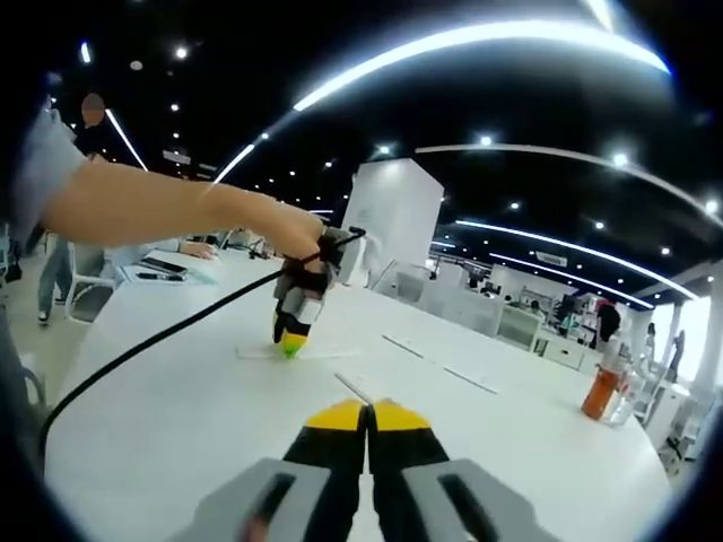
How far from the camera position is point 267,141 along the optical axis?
355.1 centimetres

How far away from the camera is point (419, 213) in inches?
124.16

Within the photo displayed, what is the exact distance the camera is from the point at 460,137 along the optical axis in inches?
95.69

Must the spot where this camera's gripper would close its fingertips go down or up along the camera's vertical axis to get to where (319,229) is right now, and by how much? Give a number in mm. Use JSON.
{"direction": "up", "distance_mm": 122}

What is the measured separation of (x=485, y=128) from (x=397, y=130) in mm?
1195

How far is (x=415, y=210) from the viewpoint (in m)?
3.09

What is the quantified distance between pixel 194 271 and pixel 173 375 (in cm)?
52.6

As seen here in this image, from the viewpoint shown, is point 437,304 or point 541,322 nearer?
point 437,304

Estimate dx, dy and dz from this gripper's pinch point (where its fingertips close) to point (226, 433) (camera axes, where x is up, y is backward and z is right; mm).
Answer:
(-64, -13, -122)

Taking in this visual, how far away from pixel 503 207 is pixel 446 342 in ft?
14.17

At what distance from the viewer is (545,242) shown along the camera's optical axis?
422.0cm

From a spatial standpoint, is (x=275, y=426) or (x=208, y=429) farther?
(x=275, y=426)

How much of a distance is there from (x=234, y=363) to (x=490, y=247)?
5622mm

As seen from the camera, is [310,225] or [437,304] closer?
[310,225]

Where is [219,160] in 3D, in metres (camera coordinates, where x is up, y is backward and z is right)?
(2.866, -4.176, -3.313)

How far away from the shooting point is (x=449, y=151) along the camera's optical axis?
2.90m

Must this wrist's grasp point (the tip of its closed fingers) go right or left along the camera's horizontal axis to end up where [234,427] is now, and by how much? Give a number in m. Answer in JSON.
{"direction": "left", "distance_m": 0.119}

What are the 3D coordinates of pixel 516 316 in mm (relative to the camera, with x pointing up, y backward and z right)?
(-271, -1745, 1323)

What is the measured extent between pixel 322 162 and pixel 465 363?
4527 millimetres

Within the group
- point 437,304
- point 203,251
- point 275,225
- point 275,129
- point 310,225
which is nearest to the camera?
point 275,225

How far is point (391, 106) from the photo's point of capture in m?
2.27

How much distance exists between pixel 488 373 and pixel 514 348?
457 millimetres

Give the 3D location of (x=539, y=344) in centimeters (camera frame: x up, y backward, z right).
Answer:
(-56.9, -177.2, 167.6)

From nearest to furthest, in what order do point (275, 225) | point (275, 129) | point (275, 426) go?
point (275, 426)
point (275, 225)
point (275, 129)

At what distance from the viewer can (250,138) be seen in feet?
11.20

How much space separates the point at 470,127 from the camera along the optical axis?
2175mm

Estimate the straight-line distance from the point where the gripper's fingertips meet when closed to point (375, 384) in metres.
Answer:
0.19
